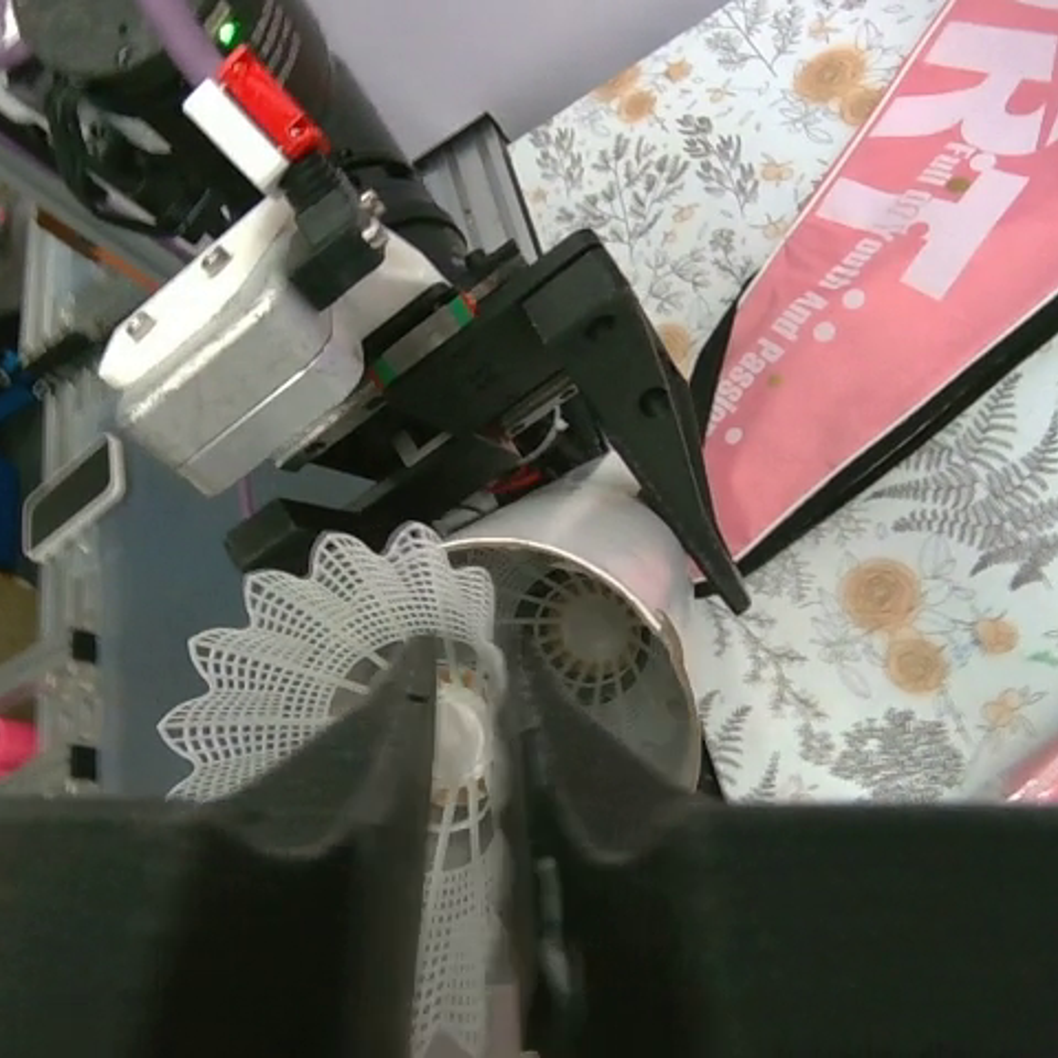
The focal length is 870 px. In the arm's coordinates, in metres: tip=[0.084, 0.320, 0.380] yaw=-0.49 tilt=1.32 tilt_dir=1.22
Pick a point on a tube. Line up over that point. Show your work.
Tube: pixel (184, 38)
Spot straight below the gripper: (836, 824)
Error right in the image ≈ -0.020 m
Error up in the image ≈ 0.095 m
Image right, in the arm's axes = (cos(yaw), sin(yaw)) = (cos(-0.49), sin(-0.49)) = (0.882, -0.471)
Image up, in the arm's axes = (-sin(yaw), cos(yaw)) = (0.471, 0.882)
Move = error right · image right + error up · image up = -0.020 · (0.882, -0.471) + 0.095 · (0.471, 0.882) = (0.027, 0.093) m
New position = tip + move = (0.084, 0.320) + (0.027, 0.093) = (0.111, 0.413) m
Length of the move = √(0.027² + 0.093²) = 0.097 m
Lined up before the move (within 0.02 m)? 0.097 ≥ 0.02, so no
